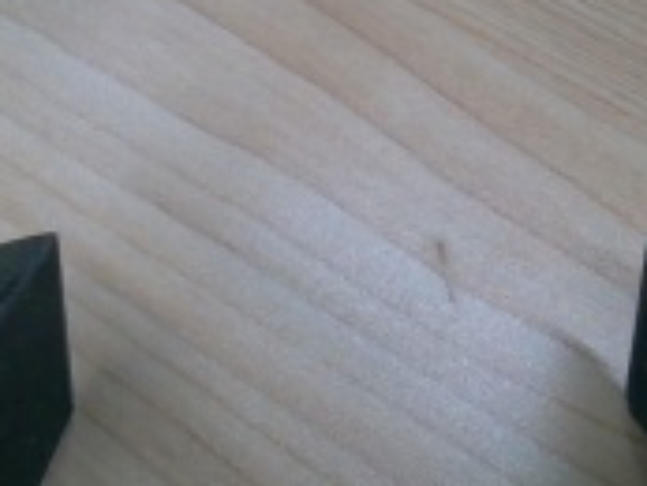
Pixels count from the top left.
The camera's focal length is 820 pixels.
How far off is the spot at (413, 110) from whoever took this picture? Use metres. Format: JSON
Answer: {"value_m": 0.128}
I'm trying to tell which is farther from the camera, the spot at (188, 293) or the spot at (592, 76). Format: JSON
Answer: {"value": "spot at (592, 76)"}
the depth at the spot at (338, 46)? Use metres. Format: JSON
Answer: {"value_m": 0.133}
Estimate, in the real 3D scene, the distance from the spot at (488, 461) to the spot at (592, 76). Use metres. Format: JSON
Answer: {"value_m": 0.067}
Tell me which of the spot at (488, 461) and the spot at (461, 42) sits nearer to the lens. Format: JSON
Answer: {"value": "spot at (488, 461)"}
